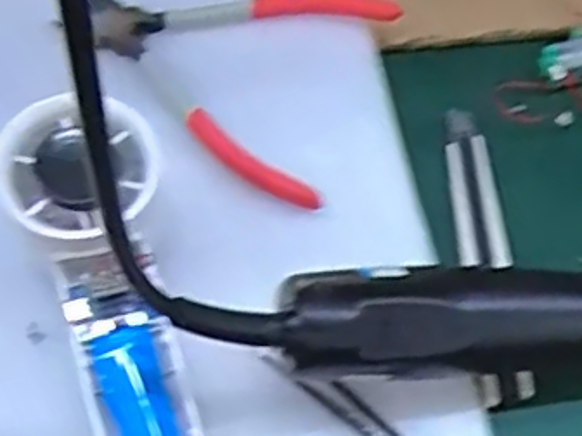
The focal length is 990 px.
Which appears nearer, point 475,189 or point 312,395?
point 312,395

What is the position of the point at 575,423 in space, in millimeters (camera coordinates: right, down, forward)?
(111, 80, 383)

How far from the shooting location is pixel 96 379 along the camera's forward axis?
0.36m

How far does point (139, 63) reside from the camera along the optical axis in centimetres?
45.2

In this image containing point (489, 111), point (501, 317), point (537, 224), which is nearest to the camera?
point (501, 317)

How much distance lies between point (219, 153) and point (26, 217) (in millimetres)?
102

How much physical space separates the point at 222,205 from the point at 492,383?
5.45 inches

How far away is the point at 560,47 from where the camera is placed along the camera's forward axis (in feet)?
1.51

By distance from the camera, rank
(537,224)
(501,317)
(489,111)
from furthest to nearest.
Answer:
(489,111)
(537,224)
(501,317)

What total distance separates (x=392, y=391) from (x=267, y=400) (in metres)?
0.05

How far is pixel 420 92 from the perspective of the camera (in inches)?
18.09

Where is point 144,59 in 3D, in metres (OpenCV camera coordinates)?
(-0.066, -0.071, 0.451)

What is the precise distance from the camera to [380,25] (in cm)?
46.5

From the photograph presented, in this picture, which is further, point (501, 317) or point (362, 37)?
point (362, 37)

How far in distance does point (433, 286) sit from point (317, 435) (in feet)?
0.23

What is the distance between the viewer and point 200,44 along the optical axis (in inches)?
18.04

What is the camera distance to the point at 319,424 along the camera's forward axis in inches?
14.51

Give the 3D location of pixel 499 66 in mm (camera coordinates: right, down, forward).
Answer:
(99, -72, 468)

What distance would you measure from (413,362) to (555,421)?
78mm

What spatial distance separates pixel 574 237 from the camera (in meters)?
0.41

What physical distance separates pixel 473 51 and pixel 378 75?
0.168 feet

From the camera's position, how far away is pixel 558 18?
1.546ft

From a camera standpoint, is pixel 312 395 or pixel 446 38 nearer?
pixel 312 395
